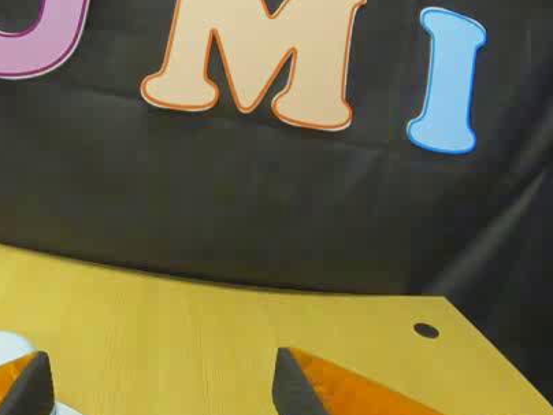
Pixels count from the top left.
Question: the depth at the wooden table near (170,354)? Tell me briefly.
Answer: 54cm, roughly.

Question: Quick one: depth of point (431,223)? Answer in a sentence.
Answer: It's 79cm away.

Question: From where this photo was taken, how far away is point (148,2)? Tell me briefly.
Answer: 53cm from the camera.

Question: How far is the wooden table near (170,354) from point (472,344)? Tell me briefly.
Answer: Roughly 57cm.

